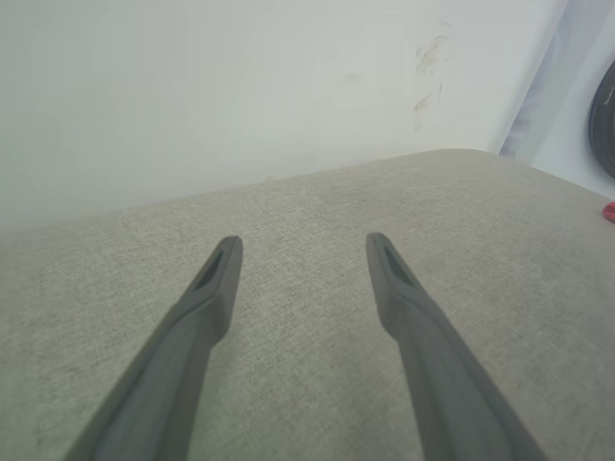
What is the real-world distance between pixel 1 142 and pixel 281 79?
31.1cm

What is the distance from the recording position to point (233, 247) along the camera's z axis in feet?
0.320

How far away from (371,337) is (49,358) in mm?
133

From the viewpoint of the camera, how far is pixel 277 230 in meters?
0.214

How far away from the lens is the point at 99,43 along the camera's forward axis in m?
0.296

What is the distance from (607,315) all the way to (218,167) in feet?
1.375

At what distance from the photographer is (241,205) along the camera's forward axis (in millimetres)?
246

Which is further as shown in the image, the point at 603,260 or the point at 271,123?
the point at 271,123

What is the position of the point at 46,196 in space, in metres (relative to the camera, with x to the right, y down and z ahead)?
(-0.277, -0.036, 0.334)

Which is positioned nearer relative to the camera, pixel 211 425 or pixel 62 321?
pixel 211 425

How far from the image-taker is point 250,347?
137 mm

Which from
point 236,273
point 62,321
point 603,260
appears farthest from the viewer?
point 603,260

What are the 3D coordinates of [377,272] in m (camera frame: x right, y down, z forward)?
(0.020, 0.012, 0.090)

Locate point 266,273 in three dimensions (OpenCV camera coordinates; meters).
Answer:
(-0.023, 0.024, 0.176)

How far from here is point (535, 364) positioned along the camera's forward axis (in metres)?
0.140

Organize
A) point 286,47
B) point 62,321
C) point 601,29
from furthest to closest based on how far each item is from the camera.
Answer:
point 601,29 → point 286,47 → point 62,321

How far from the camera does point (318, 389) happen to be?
4.84 inches

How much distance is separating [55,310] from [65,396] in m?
0.049

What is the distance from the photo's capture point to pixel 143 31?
1.019 feet

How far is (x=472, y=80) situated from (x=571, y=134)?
46.8 centimetres

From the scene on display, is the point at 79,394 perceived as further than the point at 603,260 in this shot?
No

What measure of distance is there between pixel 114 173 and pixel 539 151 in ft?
3.708

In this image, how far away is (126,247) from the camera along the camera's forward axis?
19.0 centimetres
